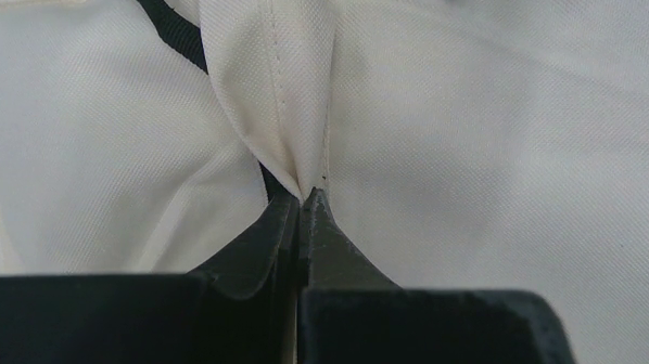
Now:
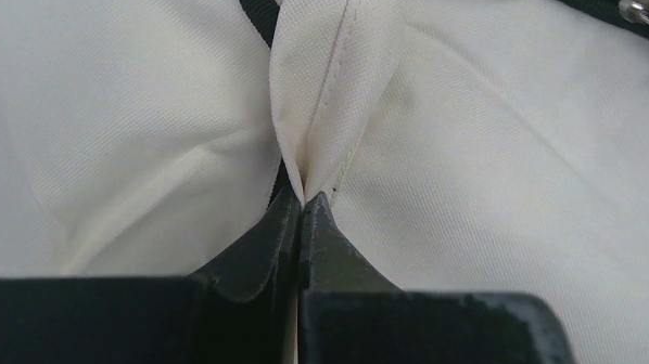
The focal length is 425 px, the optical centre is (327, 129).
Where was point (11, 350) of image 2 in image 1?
on the gripper
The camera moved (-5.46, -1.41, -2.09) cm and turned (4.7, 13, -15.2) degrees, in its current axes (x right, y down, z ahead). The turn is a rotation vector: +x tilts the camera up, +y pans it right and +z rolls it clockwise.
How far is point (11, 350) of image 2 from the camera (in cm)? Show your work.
Same point in image 1: it moves with the camera, so can't triangulate
Depth by eye: about 3.0 cm
